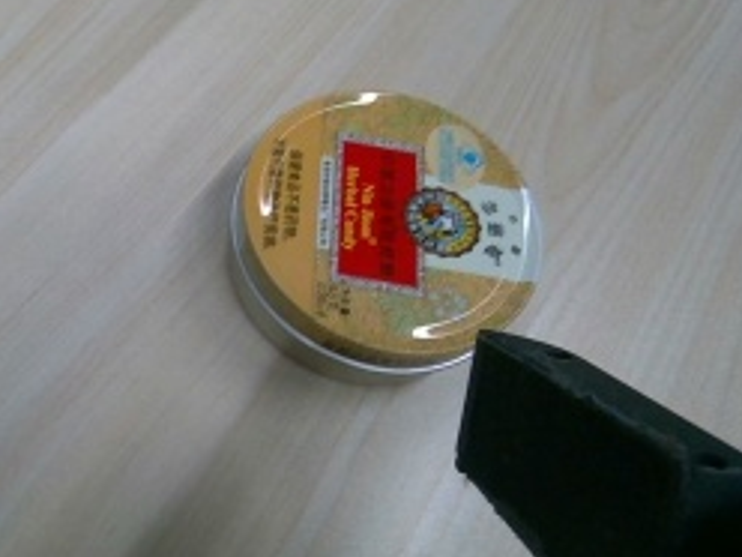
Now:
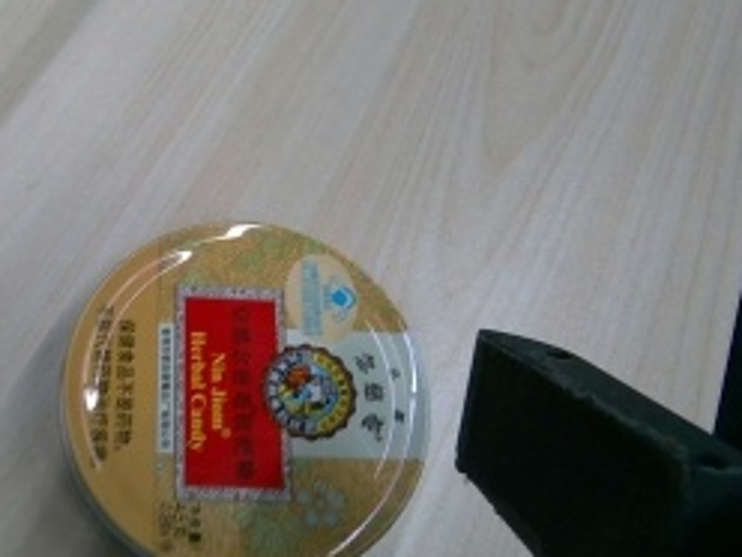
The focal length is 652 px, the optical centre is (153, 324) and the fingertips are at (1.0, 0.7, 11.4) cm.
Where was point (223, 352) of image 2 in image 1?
[373, 184]
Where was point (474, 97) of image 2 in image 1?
[584, 48]
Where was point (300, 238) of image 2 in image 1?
[440, 111]
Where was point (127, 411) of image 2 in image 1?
[294, 214]
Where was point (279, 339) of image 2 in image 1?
[418, 181]
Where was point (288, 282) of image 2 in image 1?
[428, 142]
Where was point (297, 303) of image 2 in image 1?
[435, 158]
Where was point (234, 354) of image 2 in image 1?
[381, 187]
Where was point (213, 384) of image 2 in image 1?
[364, 206]
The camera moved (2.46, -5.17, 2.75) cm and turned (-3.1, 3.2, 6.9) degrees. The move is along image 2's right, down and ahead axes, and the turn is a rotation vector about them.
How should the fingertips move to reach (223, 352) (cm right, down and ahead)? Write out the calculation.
In image 1: (373, 184)
Lens distortion: small
Without the rotation = (373, 184) rotated by (3.1, -3.2, -6.9) degrees = (316, 126)
Shift in y = 126 - 352 = -226 px
Pixels from centre = 126 - 324 = -198 px
Depth = (focal length · move down - pixels from centre · move ahead) / shift = (652 · (-5.17) - (-198) · 2.75) / (-226) = (-3370.84 - (-544.5)) / (-226) = -2826.34 / (-226) = 12.5 cm
Right of the camera = (x - centre x) · depth / focal length = (223 - 153) · 12.5 / 652 = 1.3 cm
Down from the camera = (y - centre y) · depth / focal length = (352 - 324) · 12.5 / 652 = 0.5 cm
From the fingertips = (right, down, depth) - fingertips = (1.3, 0.5, 12.5) - (1.0, 0.7, 11.4) = (0.3, -0.2, 1.1) cm
Between the fingers? maybe
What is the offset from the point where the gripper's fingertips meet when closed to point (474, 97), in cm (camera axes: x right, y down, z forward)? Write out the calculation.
In image 1: (584, 48)
Lens distortion: small
Without the rotation = (584, 48) rotated by (3.1, -3.2, -6.9) degrees = (506, -32)
Shift in y = -32 - 97 = -129 px
Pixels from centre = -32 - 324 = -356 px
Depth = (focal length · move down - pixels from centre · move ahead) / shift = (652 · (-5.17) - (-356) · 2.75) / (-129) = (-3370.84 - (-979)) / (-129) = -2391.84 / (-129) = 18.5 cm
Right of the camera = (x - centre x) · depth / focal length = (474 - 153) · 18.5 / 652 = 9.1 cm
Down from the camera = (y - centre y) · depth / focal length = (97 - 324) · 18.5 / 652 = -6.4 cm
From the fingertips = (right, down, depth) - fingertips = (9.1, -6.4, 18.5) - (1.0, 0.7, 11.4) = (8.1, -7.1, 7.1) cm
Between the fingers? no
